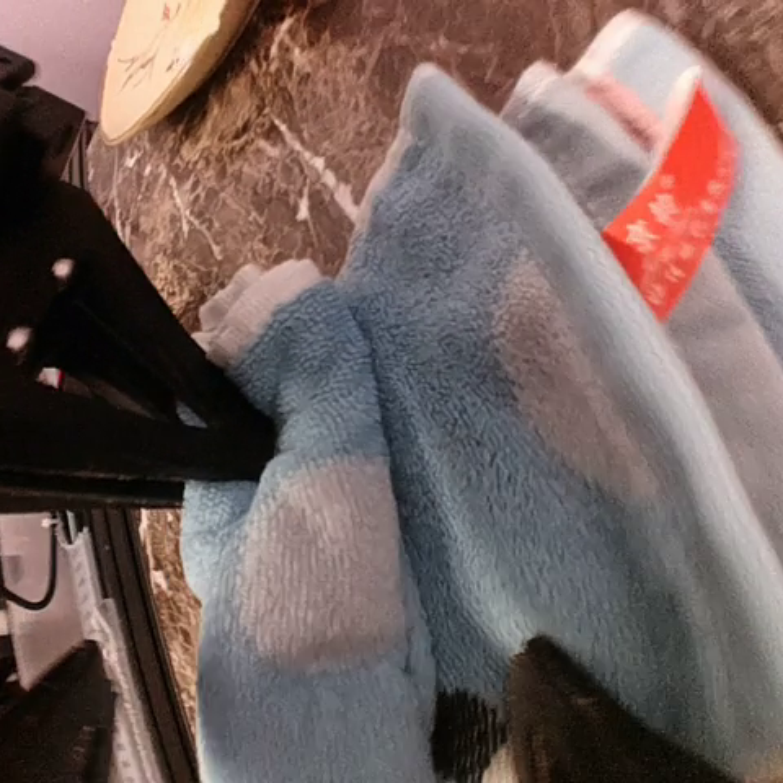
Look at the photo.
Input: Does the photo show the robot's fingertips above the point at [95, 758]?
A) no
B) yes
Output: B) yes
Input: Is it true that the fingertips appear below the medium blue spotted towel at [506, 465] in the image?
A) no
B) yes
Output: B) yes
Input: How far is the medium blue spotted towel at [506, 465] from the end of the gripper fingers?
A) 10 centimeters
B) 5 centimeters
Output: B) 5 centimeters
